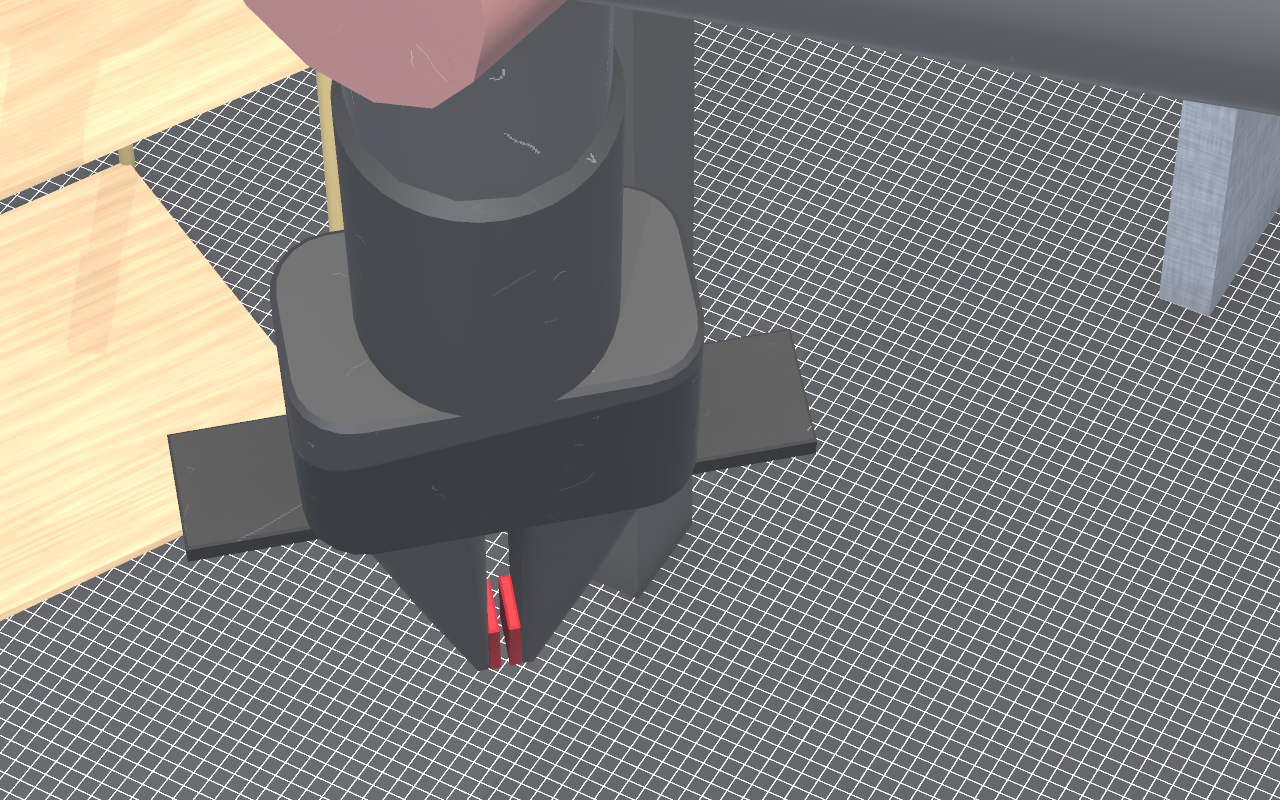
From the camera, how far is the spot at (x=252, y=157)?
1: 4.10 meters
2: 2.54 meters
2
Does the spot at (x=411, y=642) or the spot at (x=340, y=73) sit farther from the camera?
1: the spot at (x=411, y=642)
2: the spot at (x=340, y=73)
1
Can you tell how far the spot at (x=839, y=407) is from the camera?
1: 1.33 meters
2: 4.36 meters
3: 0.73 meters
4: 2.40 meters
4
